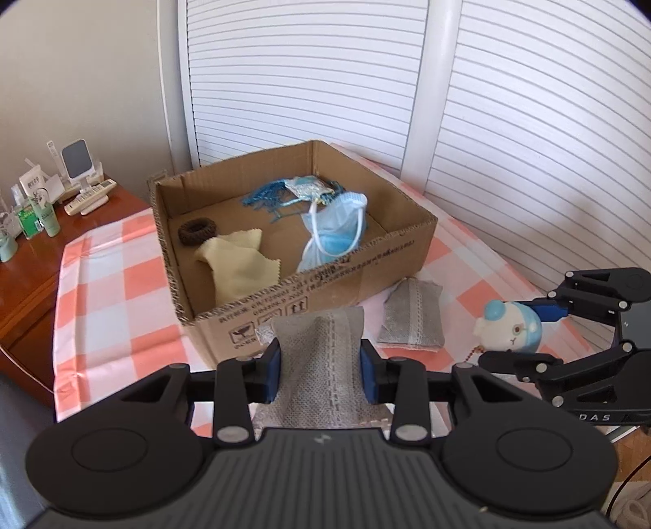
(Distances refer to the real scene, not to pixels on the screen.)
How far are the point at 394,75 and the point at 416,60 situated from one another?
0.055 metres

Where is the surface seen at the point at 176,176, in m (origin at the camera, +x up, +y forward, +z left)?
(0.126, 0.349, 0.188)

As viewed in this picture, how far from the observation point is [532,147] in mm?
342

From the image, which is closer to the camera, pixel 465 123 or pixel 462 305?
pixel 462 305

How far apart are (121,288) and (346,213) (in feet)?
0.894

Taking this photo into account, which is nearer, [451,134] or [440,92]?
[440,92]

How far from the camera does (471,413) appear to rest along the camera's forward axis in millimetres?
62

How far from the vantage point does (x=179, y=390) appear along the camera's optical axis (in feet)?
0.255

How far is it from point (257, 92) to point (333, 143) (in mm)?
244

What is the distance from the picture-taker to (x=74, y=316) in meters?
0.264

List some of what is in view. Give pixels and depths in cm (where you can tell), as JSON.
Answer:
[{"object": "brown scrunchie", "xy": [197, 231], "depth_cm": 33.2}, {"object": "blue face mask", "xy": [337, 231], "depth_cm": 27.5}, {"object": "cardboard box", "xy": [365, 259], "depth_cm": 25.6}, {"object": "cream cloth", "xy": [239, 264], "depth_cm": 28.2}, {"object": "grey lace-trimmed sachet", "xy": [322, 366]}]

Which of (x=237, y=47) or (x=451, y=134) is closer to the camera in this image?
(x=451, y=134)

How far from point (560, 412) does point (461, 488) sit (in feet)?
0.117

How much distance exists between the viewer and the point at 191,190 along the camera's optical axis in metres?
0.373

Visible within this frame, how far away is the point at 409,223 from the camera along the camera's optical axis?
32.4 centimetres

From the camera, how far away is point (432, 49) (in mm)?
341

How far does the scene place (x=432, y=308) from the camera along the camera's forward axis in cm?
28.1

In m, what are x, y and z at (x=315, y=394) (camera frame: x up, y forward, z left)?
(-0.052, 0.123, 0.002)
